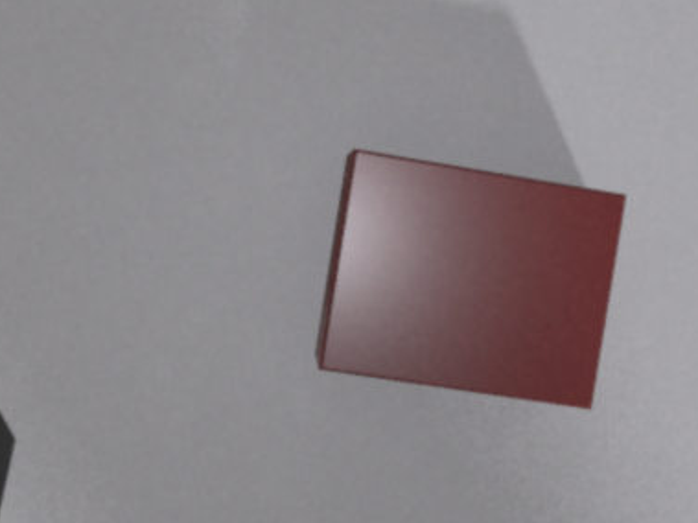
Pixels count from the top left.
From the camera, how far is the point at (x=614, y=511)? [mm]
208

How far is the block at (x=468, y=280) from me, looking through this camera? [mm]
181

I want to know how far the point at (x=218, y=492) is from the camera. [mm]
203

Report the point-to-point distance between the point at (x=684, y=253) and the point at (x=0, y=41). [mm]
139

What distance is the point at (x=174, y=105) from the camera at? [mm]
199

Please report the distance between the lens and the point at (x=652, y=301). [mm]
206

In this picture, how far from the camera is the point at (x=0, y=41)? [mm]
196

